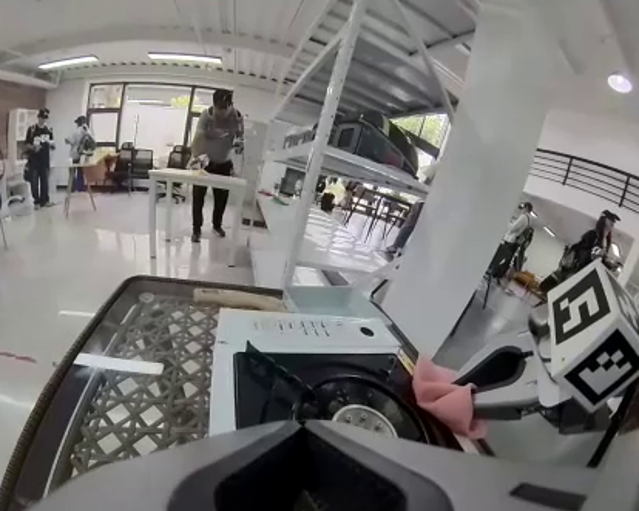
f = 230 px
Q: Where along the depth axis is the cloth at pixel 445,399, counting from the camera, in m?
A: 0.197 m.
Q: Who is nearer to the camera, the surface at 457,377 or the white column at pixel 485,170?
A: Going with the surface at 457,377.
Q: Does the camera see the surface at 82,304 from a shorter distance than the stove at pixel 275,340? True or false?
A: false
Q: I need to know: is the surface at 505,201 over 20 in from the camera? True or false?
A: true
